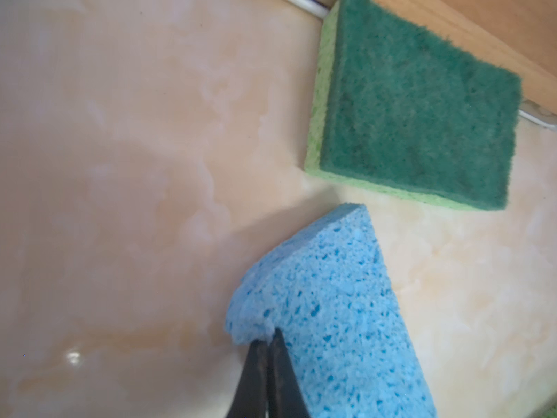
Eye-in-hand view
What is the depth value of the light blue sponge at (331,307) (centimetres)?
about 9.7 centimetres
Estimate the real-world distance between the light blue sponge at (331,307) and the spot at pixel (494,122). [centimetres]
about 12.5 centimetres
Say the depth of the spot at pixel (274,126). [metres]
about 0.104 metres
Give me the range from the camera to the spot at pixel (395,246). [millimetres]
about 131 millimetres
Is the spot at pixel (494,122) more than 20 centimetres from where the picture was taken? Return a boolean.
false
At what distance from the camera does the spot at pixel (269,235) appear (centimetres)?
about 10.4 centimetres
